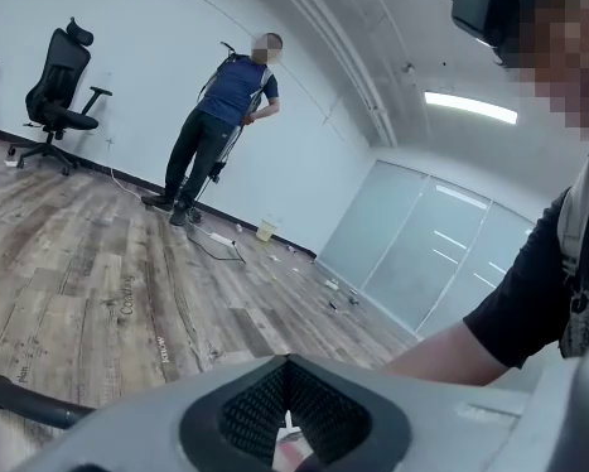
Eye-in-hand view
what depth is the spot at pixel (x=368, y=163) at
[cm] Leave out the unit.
376.0

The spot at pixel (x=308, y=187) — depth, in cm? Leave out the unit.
321.6

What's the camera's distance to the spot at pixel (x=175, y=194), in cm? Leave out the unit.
151.6

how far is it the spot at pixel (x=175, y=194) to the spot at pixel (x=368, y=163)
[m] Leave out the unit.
3.565

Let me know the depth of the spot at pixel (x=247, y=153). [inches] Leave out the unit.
92.4

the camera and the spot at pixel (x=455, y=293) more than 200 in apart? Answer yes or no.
no

